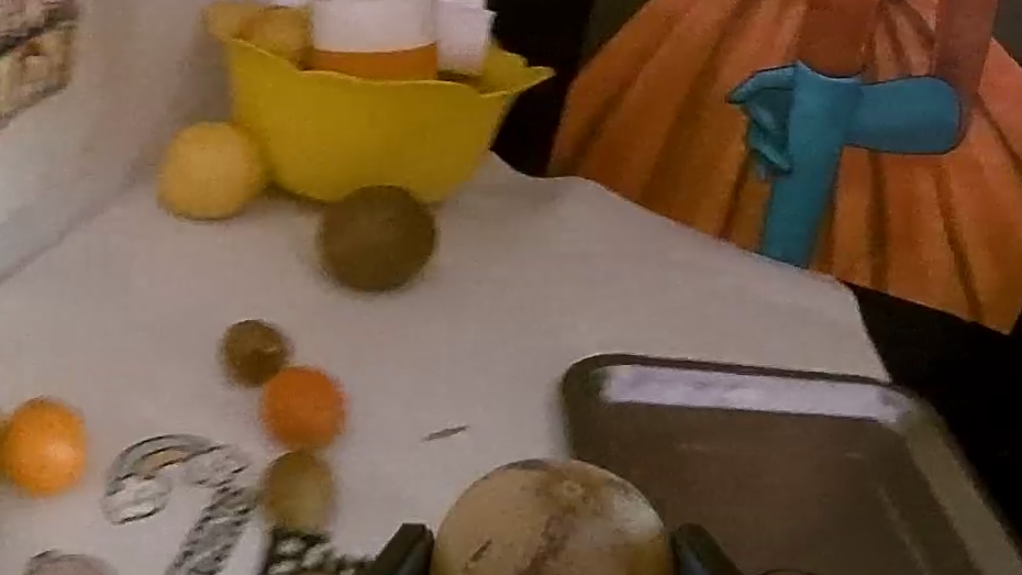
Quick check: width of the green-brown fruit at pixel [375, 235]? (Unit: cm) To fit around the green-brown fruit at pixel [375, 235], the fingers should spread 6.1 cm.
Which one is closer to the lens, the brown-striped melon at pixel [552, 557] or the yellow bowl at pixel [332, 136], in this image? Of the yellow bowl at pixel [332, 136] and the brown-striped melon at pixel [552, 557], the one nearer the lens is the brown-striped melon.
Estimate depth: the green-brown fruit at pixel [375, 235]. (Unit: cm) Seen from the camera, the green-brown fruit at pixel [375, 235] lies at a depth of 40.0 cm.
